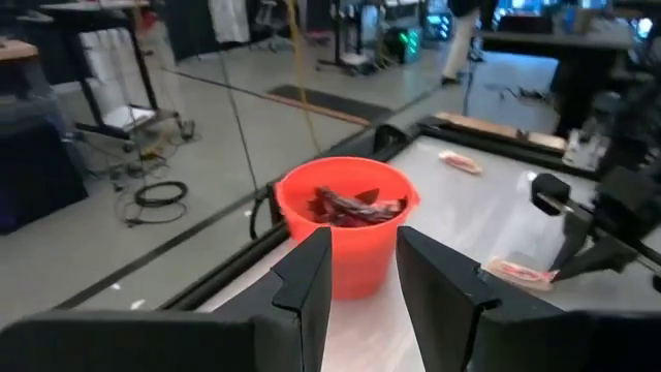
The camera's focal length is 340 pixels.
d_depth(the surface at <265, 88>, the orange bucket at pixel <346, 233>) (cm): 339
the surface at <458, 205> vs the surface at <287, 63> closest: surface at <458, 205>
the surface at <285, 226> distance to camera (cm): 50
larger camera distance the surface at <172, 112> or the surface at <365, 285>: surface at <172, 112>
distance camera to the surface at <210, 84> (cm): 394
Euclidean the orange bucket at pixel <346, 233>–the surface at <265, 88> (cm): 366
